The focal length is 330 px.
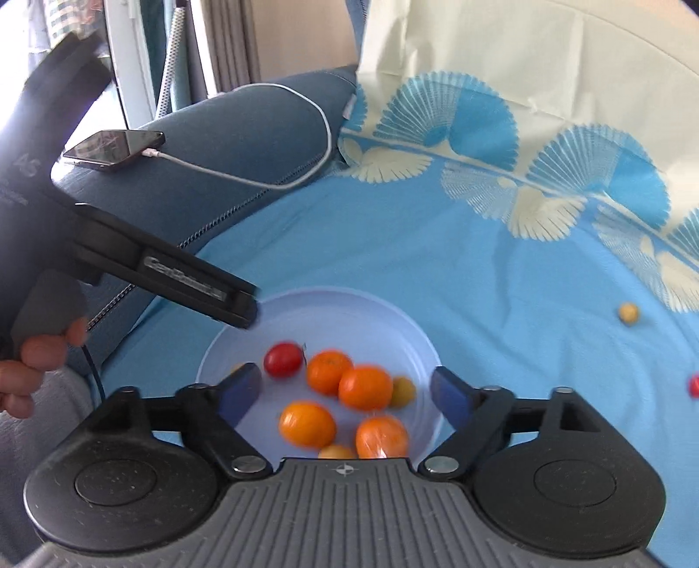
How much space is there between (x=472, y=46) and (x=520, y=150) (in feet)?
0.658

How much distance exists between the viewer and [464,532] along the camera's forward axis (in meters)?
0.039

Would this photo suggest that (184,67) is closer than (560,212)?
No

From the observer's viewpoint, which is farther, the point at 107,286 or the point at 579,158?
the point at 579,158

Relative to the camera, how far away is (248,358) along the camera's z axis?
10.68 inches

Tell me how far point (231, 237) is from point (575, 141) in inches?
21.59

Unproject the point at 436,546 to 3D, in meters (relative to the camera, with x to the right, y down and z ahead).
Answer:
(0.013, 0.038, 0.037)

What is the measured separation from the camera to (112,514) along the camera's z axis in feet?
0.113

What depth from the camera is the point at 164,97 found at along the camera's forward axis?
0.568m

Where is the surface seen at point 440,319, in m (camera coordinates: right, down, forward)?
(0.091, 0.026, 0.311)

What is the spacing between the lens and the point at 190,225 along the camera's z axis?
0.351 metres

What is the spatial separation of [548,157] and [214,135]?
1.664 ft

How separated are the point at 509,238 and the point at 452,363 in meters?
0.214

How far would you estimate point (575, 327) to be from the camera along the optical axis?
290mm

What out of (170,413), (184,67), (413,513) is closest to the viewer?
(413,513)

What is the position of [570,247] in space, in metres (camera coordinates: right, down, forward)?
(0.315, -0.065, 0.380)

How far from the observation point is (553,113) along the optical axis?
396mm

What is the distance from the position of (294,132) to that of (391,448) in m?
0.441

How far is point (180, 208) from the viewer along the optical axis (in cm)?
32.9

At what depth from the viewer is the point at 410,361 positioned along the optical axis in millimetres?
264

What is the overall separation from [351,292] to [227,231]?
20.2 centimetres

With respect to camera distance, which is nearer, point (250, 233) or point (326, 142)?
point (250, 233)

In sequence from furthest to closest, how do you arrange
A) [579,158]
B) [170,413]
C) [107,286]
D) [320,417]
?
1. [579,158]
2. [107,286]
3. [320,417]
4. [170,413]
